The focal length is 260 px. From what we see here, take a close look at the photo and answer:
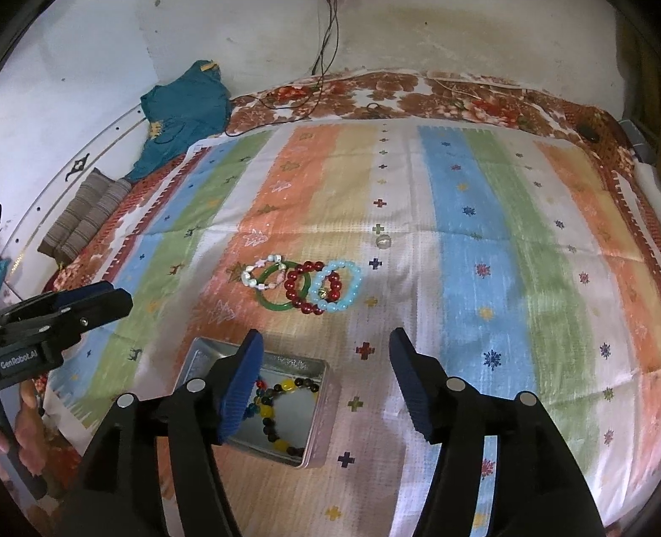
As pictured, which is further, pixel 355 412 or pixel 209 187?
pixel 209 187

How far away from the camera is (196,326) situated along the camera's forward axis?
30.8 centimetres

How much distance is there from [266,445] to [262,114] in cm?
91.5

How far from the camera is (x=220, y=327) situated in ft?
1.00

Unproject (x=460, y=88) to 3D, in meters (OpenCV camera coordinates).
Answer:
(0.419, -0.586, 0.611)

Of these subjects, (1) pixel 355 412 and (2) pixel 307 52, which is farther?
(2) pixel 307 52

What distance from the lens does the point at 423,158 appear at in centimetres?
46.1

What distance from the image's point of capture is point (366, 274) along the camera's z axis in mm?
320

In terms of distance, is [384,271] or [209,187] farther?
[209,187]

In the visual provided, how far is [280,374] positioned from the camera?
256 millimetres

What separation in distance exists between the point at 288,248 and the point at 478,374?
0.30 metres

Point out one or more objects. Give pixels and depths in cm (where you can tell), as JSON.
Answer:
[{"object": "dark red bead bracelet", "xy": [304, 288]}, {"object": "striped cloth", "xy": [491, 258], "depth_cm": 29.8}, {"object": "teal garment", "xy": [184, 111], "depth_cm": 76.4}, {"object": "small ring", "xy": [384, 241]}, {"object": "green bangle", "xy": [275, 307]}, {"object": "silver tin", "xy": [318, 422], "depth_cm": 17.2}]

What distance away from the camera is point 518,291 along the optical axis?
26.3cm

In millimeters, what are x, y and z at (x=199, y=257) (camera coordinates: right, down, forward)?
(-218, -19, 393)

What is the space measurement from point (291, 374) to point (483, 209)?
14.35 inches

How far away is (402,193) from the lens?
400mm

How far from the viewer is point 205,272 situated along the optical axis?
0.37 meters

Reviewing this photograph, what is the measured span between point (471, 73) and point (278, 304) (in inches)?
38.75
